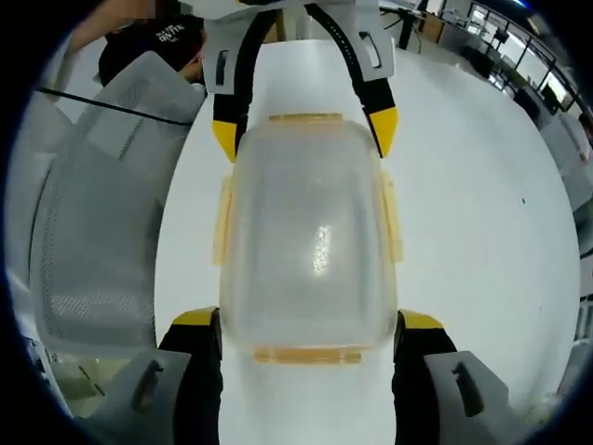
which farther the spot at pixel (445, 142) vs the spot at pixel (397, 286): spot at pixel (445, 142)
distance from camera to the spot at pixel (260, 156) (cm): 13.8
z offset the spot at pixel (327, 163) from the spot at pixel (292, 357) (cm): 4.0
